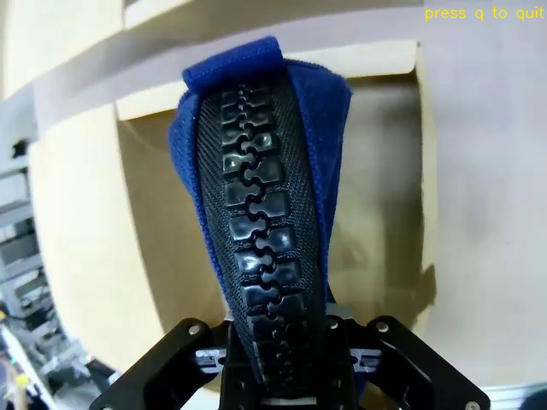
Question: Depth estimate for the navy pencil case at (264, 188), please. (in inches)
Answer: I'd estimate 2.9 inches.

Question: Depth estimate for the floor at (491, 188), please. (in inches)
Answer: 7.2 inches, roughly.

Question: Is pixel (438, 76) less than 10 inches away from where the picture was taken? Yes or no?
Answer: yes

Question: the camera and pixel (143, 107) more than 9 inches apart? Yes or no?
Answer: no

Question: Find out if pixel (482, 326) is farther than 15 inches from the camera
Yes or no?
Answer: no

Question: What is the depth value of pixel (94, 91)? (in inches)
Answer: Depth: 11.6 inches.

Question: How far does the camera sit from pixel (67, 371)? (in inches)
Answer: Maybe 66.8 inches.

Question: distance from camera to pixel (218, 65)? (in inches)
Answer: 3.2 inches, roughly.

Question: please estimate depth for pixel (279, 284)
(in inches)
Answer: Somewhere near 2.9 inches.

